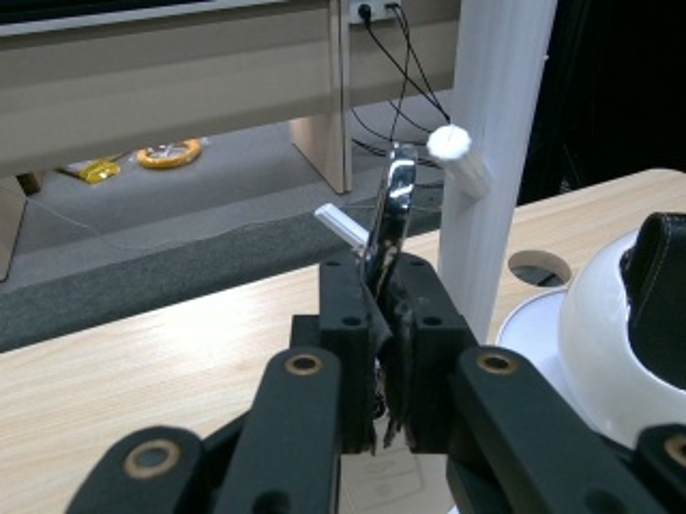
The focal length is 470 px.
- camera depth of the point at 230,170 (centimetres): 187.8
- closer one (the point at 241,208, the point at 446,281): point at 446,281
- camera-to-point at 530,101 distance (centimetres): 11.0
- farther object (the point at 644,375 | the point at 58,335): point at 58,335
- the point at 7,159 distance from lens (centimetres): 111.6
